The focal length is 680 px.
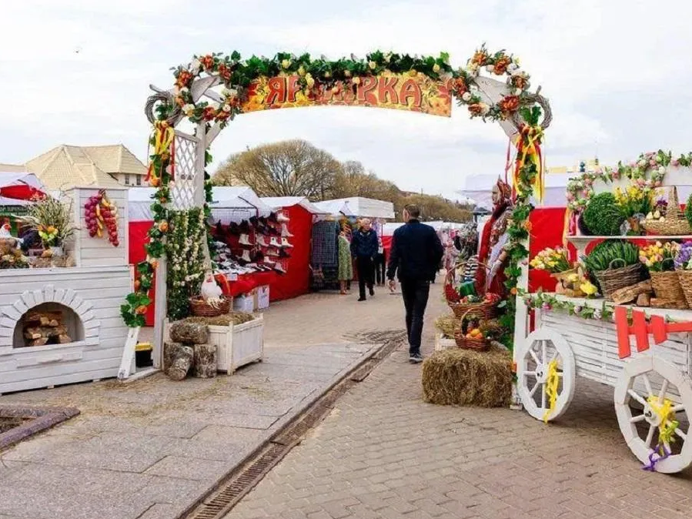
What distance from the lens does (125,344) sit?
23.7ft

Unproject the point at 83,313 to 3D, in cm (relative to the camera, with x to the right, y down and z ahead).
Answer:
(-259, 54, 693)

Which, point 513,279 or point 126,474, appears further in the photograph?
point 513,279

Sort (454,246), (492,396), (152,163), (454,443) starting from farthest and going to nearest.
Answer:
1. (454,246)
2. (152,163)
3. (492,396)
4. (454,443)

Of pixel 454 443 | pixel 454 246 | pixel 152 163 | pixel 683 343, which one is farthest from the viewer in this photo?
pixel 454 246

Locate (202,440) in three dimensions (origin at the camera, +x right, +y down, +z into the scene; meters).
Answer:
(-1.07, 1.36, 5.18)

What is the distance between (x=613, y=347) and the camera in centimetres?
493

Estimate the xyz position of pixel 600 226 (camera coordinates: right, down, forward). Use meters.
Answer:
(2.18, -0.29, 5.71)

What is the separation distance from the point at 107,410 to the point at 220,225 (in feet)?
27.1

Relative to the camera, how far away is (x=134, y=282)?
754 cm

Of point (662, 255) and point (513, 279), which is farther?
point (513, 279)

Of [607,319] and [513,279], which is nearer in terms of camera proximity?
[607,319]

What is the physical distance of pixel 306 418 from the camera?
5918mm

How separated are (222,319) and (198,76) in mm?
2666

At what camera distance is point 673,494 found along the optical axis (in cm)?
400

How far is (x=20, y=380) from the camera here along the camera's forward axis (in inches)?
261

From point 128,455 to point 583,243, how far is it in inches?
167

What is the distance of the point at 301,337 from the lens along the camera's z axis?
10.4 meters

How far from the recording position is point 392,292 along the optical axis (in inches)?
690

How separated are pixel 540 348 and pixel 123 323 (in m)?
4.23

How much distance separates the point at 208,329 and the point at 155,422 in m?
1.90

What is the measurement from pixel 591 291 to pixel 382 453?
212cm

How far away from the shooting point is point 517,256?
6.16 meters
